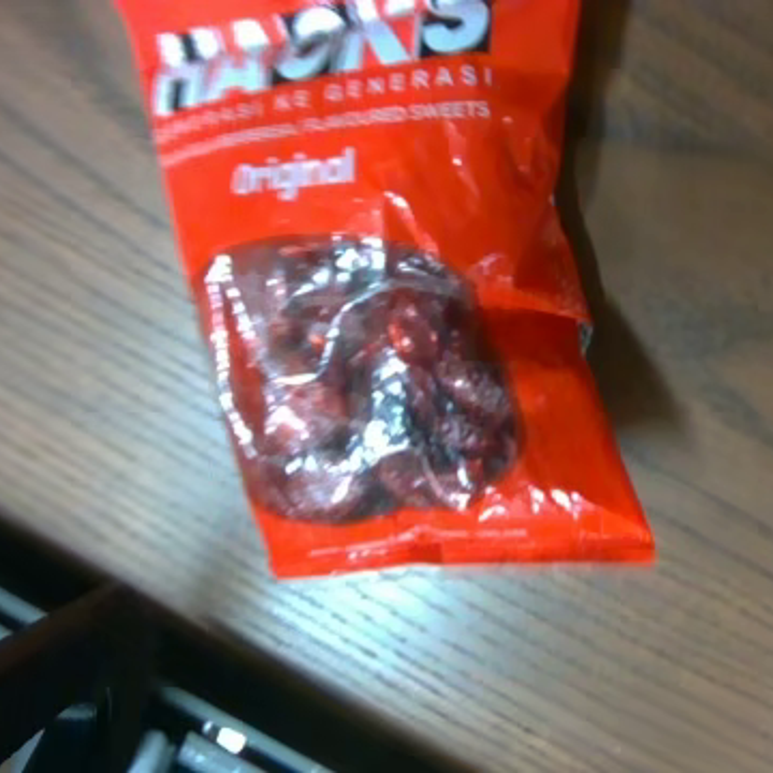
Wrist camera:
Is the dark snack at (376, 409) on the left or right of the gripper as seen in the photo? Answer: left
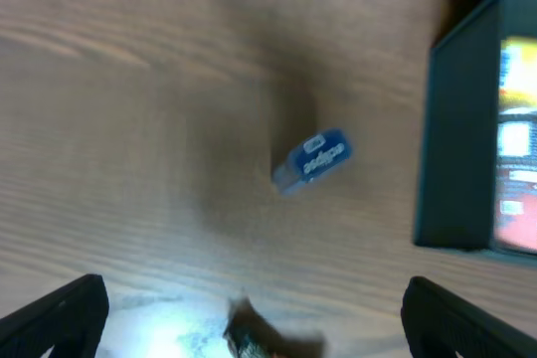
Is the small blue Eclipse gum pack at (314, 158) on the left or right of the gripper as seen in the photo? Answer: right
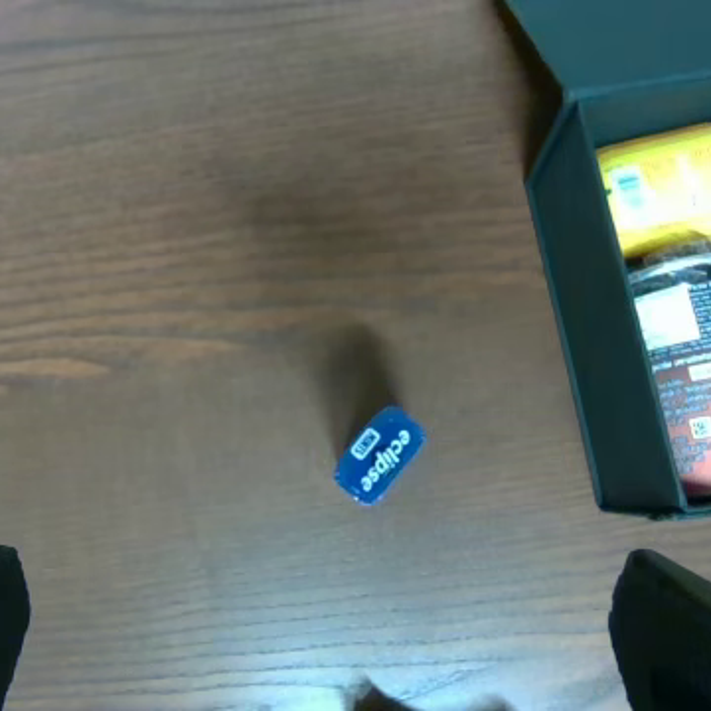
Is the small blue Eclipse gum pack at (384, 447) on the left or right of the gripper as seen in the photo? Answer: right
